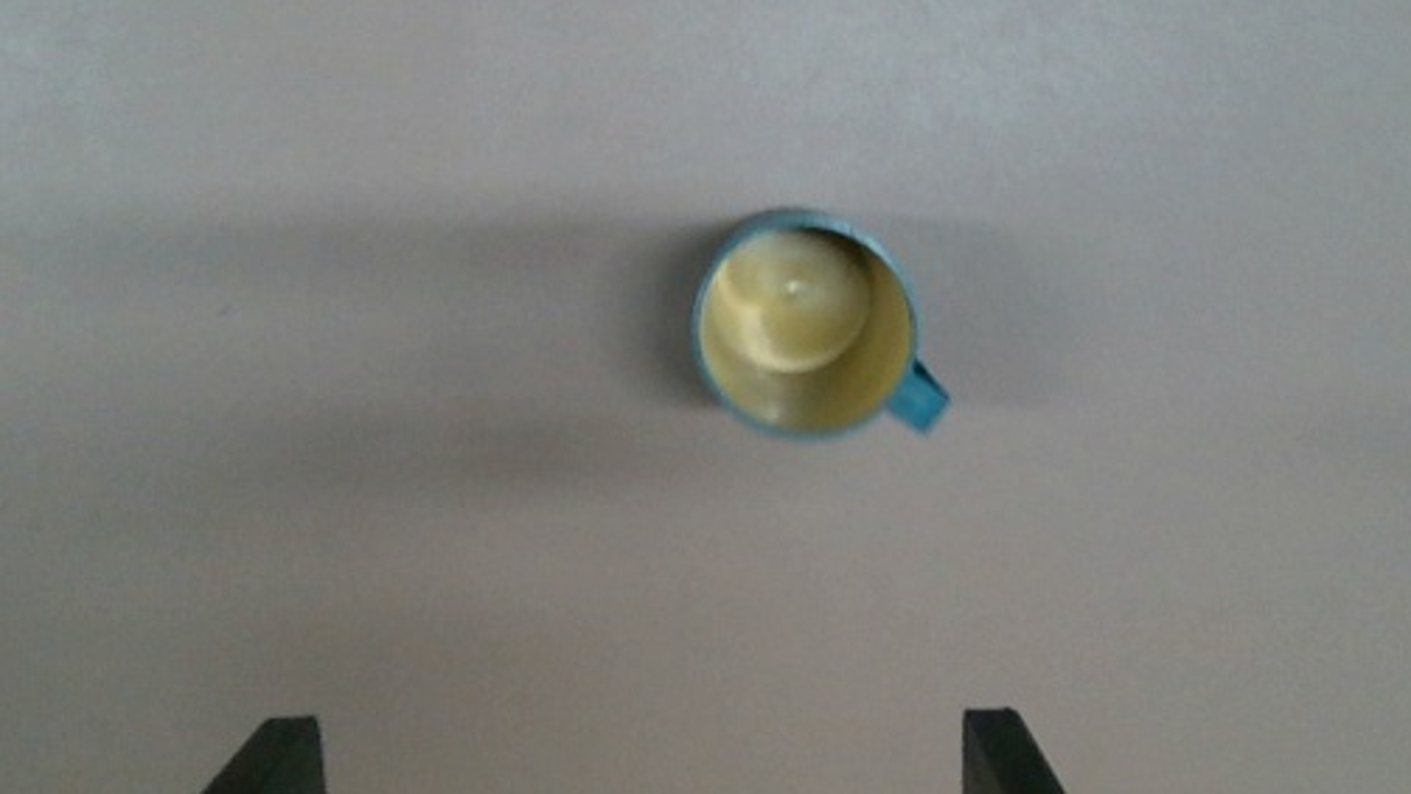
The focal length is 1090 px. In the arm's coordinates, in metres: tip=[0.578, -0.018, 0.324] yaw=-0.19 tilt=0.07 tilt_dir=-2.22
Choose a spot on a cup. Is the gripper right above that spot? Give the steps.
Cup: at (803, 307)
Where the gripper would land: (709, 346)
Gap right in the image ≈ 0.041 m
Gap up in the image ≈ 0.012 m
Image right, in the arm's axes = (cos(yaw), sin(yaw)) = (cos(-0.19), sin(-0.19)) = (0.982, -0.189)
Image up, in the arm's axes = (-sin(yaw), cos(yaw)) = (0.189, 0.982)
Move = gap right × image right + gap up × image up = 0.041 × (0.982, -0.189) + 0.012 × (0.189, 0.982) = (0.043, 0.004) m
New position = tip + move = (0.578, -0.018) + (0.043, 0.004) = (0.621, -0.014) m
Distance to move = √(0.043² + 0.004²) = 0.043 m
Lined up (within 0.02 m)? 0.043 ≥ 0.02, so no
